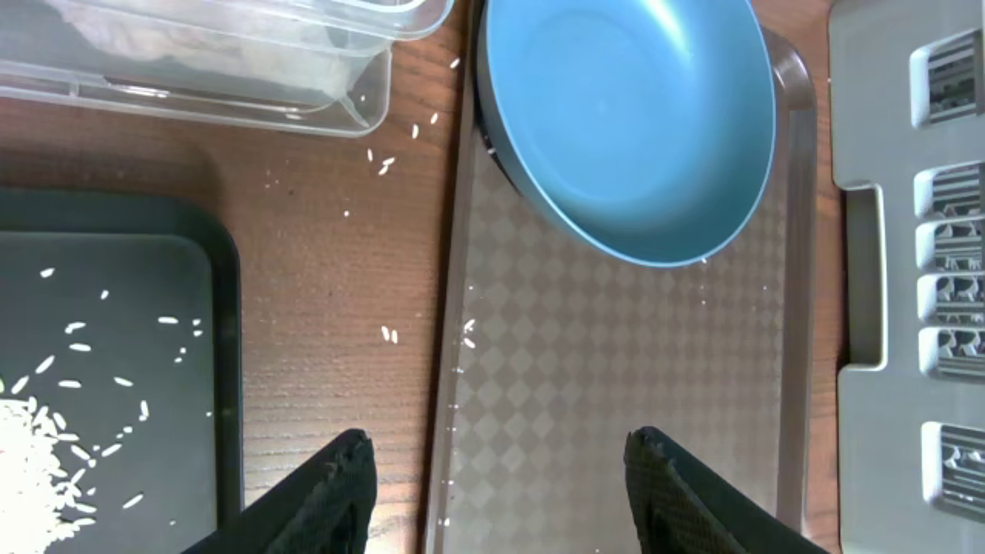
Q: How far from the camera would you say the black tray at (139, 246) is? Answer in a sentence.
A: The camera is 19.6 centimeters from the black tray.
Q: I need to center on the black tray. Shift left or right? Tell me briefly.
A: Going by the photo, left.
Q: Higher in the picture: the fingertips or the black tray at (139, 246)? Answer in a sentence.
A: In the picture, the black tray at (139, 246) appears higher than the fingertips.
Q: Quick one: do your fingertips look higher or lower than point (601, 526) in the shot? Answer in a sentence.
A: The fingertips are higher in the shot.
